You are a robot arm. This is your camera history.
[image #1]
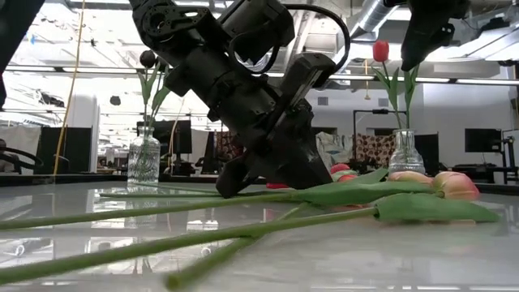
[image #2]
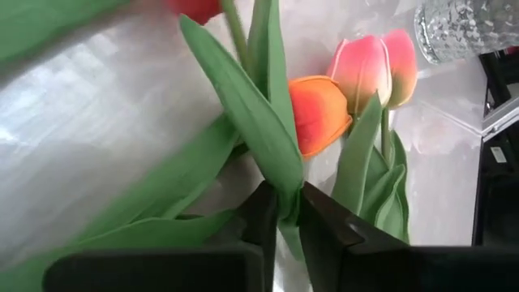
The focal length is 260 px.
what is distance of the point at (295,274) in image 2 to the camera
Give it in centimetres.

12.7 cm.

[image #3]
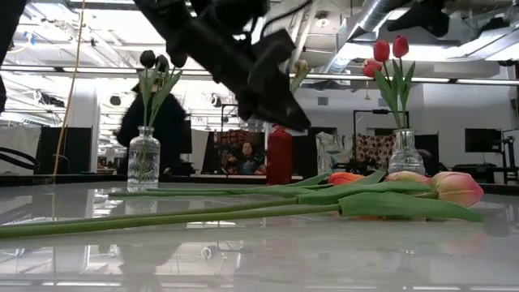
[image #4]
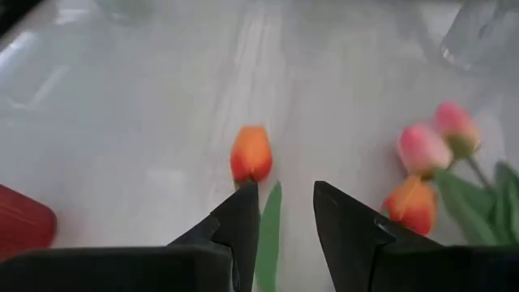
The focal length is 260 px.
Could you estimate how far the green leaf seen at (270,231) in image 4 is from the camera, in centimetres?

19.6 cm.

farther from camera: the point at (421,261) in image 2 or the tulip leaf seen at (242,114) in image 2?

The tulip leaf seen at (242,114) in image 2.

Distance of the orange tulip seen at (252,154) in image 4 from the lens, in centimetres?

20.0 cm.

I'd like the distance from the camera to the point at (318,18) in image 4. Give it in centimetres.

33.6 cm.

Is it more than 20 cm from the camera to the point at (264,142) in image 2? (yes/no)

No.

